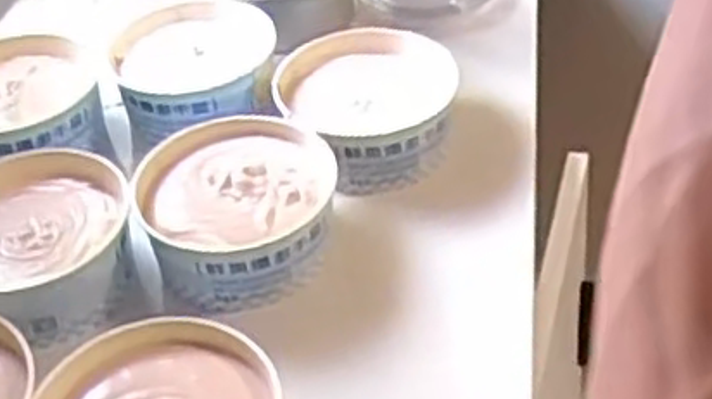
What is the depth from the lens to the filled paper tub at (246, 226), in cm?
85.5
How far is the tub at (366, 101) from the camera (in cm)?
95.6
